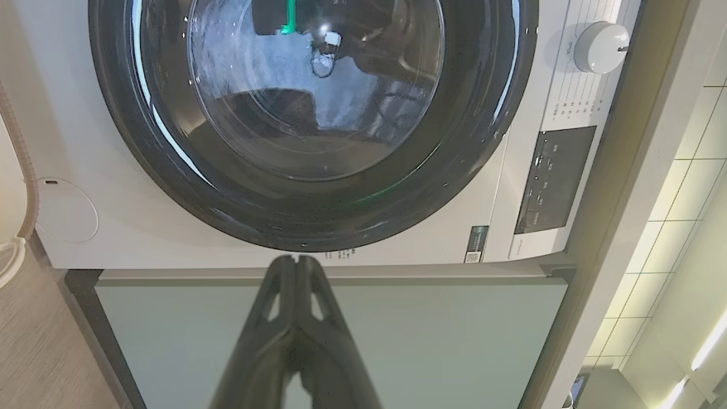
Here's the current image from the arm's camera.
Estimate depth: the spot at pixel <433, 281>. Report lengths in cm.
The spot at pixel <433, 281> sits about 65.6 cm away.
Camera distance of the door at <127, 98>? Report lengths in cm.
Approximately 44.1 cm.
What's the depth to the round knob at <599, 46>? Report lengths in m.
Close to 0.494 m.
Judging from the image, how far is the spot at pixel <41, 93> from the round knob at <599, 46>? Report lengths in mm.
Estimated: 678 mm.
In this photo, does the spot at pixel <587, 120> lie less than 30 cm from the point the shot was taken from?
no
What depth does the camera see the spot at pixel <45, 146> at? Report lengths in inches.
Roughly 19.8 in from the viewpoint.
